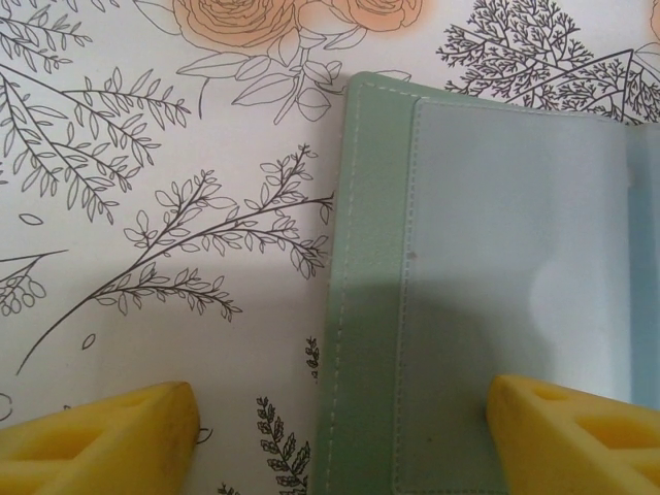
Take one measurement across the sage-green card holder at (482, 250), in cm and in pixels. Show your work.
Physical size ≈ 7.9 cm
Opposite edges: (330, 283), (629, 310)
Apparent size = √((629 − 330)² + (310 − 283)²) = 300 px
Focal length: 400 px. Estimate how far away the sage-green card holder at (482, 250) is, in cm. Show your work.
Depth = focal length × physical size / apparent size = 400 × 7.9 / 300 = 10.5 cm
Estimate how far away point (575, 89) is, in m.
0.119
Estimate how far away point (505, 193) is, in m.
0.106
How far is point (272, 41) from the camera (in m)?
0.113
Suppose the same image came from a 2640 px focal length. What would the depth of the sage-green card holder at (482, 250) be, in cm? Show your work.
Depth = focal length × physical size / apparent size = 2640 × 7.9 / 300 = 69.5 cm
